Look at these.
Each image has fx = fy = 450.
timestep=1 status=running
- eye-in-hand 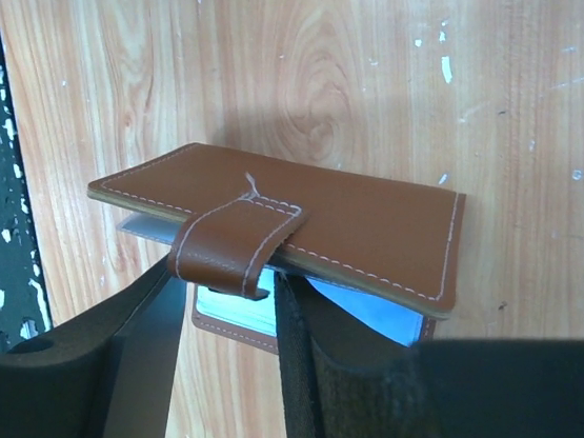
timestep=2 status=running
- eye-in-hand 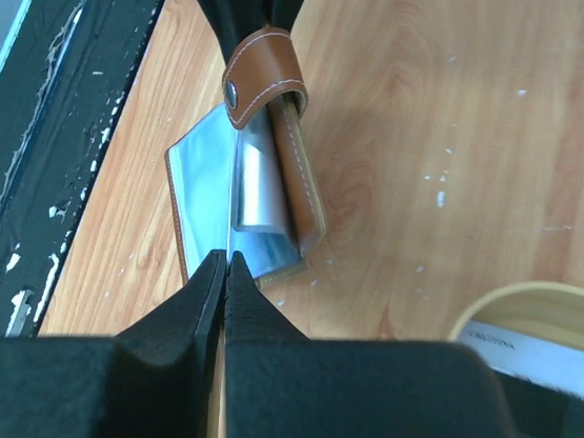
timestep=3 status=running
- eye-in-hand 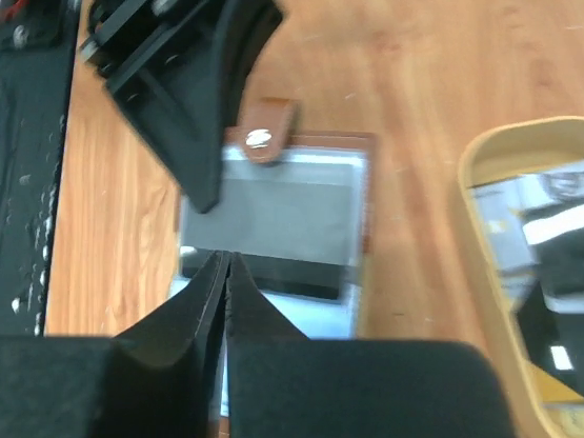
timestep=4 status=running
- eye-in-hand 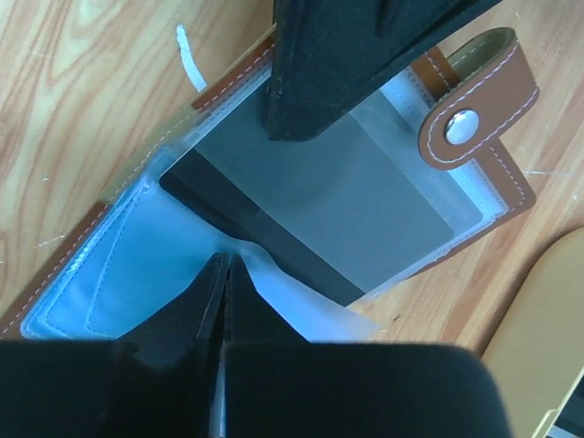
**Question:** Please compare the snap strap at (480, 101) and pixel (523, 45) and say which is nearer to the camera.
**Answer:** The snap strap at (480, 101) is closest.

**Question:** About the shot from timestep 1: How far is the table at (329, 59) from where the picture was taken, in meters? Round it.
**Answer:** It's about 0.17 metres away.

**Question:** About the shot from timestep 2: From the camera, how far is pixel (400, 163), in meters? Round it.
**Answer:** Around 0.25 metres.

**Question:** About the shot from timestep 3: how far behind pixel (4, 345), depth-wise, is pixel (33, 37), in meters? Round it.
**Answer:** It's 0.36 metres farther away.

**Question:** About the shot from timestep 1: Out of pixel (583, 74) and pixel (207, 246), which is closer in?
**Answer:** Looks like pixel (207, 246).

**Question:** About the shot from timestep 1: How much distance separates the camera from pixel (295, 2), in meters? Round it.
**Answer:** Around 0.17 metres.

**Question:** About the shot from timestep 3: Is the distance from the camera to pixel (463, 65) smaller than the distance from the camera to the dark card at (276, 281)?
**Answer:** nope

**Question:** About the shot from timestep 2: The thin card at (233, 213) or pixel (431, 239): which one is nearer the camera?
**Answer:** That's the thin card at (233, 213).

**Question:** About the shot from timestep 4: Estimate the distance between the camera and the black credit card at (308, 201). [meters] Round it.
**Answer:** 0.13 metres, roughly.

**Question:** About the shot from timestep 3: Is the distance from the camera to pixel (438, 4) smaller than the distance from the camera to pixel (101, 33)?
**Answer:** nope

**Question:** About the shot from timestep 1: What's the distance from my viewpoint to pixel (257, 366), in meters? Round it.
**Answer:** Depth: 0.22 metres.

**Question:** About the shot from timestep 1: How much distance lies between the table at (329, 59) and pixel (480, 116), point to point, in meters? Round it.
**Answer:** Best guess: 0.06 metres.

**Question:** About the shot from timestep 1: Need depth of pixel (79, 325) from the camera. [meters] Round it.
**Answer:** Somewhere near 0.08 metres.

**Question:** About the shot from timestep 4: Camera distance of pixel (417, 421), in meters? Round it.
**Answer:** I'd say 0.03 metres.

